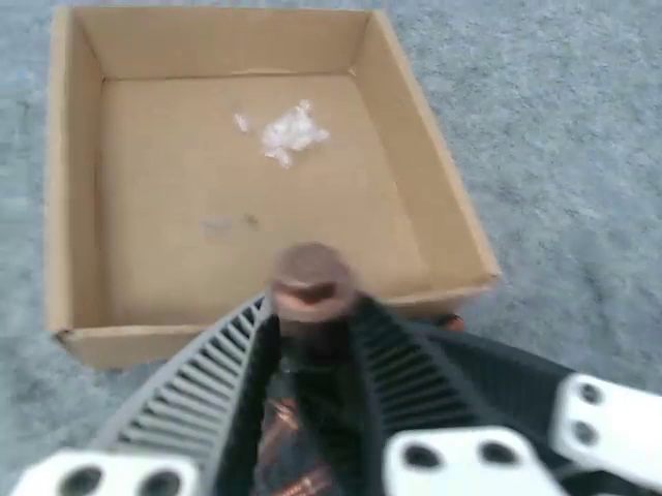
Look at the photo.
Operator: Need depth of point x=454, y=118 from the camera. (in metres)
Robot: 0.267 m
Operator: Which would the camera see as farther away: point x=463, y=196 or point x=247, y=29?
Robot: point x=247, y=29
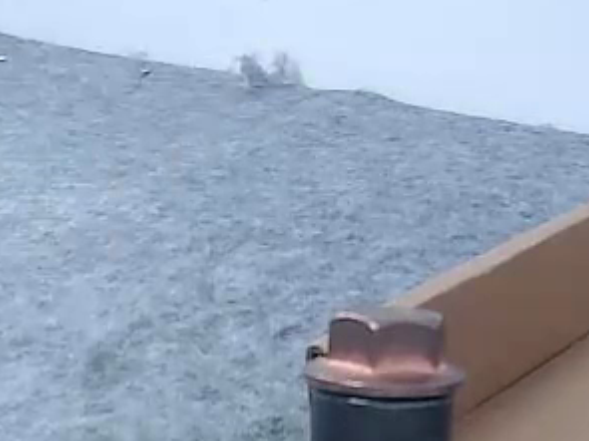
Operator: Need depth of point x=158, y=270 from the camera. (in metres)
Robot: 0.321 m
Operator: Which would the camera see as farther away: point x=408, y=164 or point x=424, y=116?
Robot: point x=424, y=116
